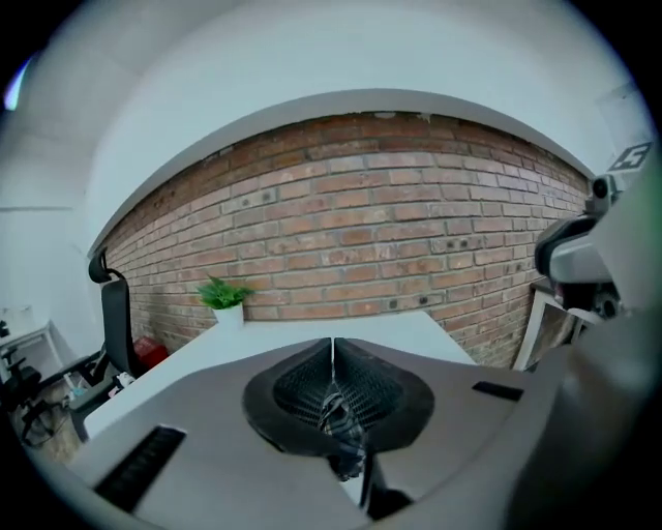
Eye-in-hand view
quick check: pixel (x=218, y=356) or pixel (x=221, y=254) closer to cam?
Pretty sure it's pixel (x=218, y=356).
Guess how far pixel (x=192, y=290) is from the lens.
Its depth is about 632 mm.
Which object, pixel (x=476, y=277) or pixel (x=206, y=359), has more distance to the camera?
Pixel (x=476, y=277), I'd say.
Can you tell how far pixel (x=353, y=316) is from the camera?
It's about 544 mm away.
